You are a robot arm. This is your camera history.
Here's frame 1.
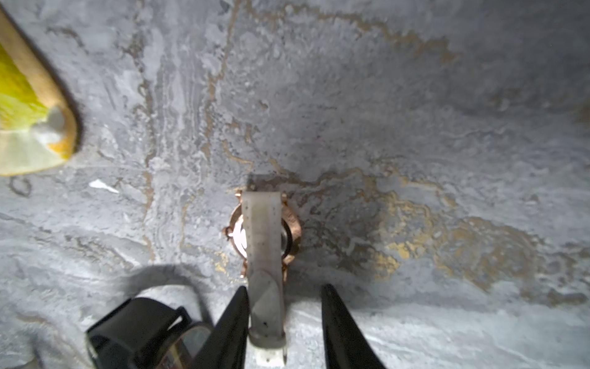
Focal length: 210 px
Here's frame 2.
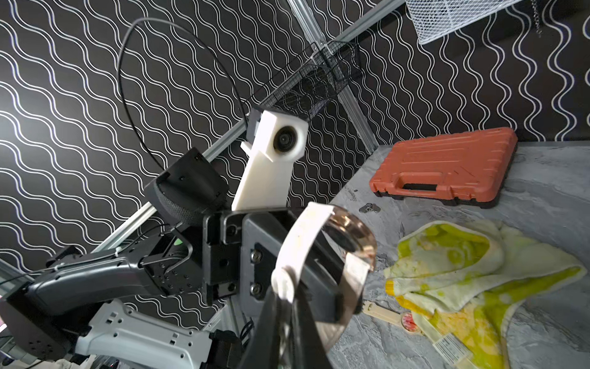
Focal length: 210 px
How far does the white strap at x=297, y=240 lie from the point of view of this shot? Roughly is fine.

Around 90 mm.

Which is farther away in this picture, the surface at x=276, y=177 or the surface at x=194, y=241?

That would be the surface at x=194, y=241.

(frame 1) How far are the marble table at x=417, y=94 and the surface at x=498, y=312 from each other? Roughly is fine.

I'd say 93 mm.

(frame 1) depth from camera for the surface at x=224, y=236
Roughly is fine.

The surface at x=224, y=236 sits about 98 mm away.

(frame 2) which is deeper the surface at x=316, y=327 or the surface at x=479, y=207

That would be the surface at x=479, y=207.

